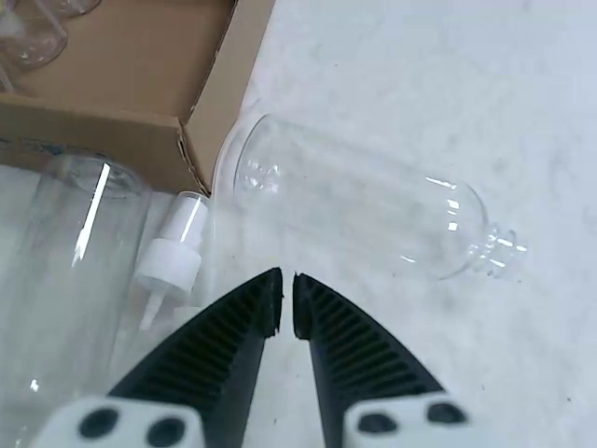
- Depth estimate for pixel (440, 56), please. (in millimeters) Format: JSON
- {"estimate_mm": 237}
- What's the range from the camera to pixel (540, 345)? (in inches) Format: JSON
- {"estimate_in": 6.6}
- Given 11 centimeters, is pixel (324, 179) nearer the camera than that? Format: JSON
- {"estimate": false}
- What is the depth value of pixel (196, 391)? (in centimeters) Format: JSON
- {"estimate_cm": 8.2}
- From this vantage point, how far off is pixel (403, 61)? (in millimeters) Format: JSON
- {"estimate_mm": 235}
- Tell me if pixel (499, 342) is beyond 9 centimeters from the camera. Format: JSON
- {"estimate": true}
